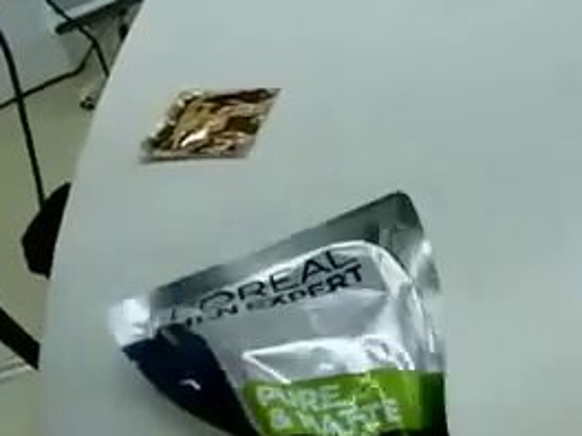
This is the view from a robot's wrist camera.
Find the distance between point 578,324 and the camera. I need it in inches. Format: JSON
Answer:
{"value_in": 5.1}
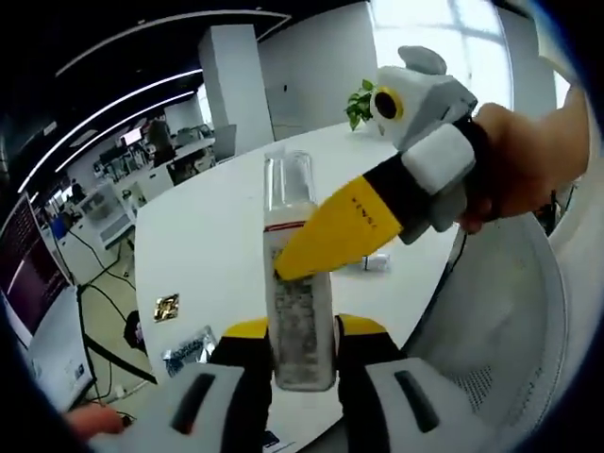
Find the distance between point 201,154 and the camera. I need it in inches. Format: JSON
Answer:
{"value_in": 99.1}
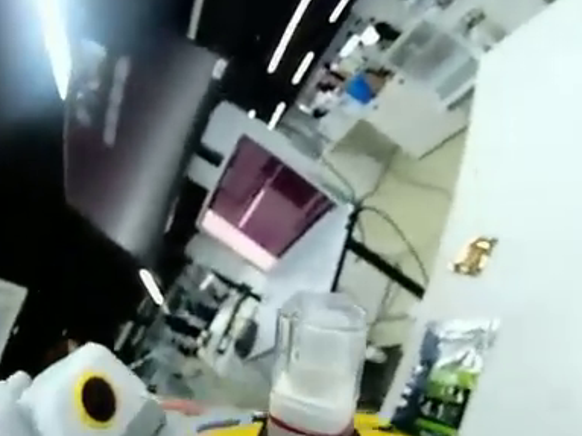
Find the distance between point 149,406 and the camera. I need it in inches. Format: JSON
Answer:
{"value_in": 5.5}
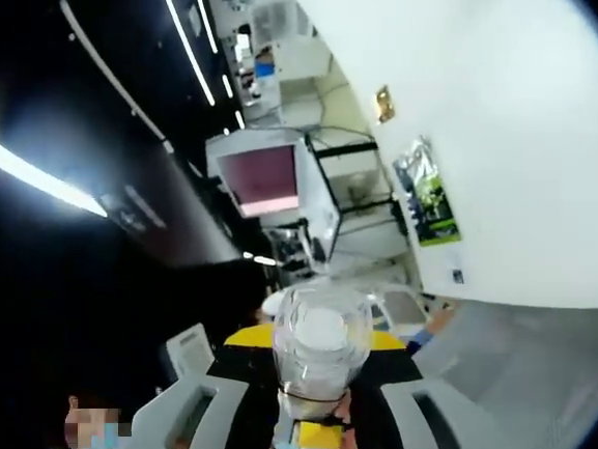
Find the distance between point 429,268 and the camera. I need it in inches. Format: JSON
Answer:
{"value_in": 12.5}
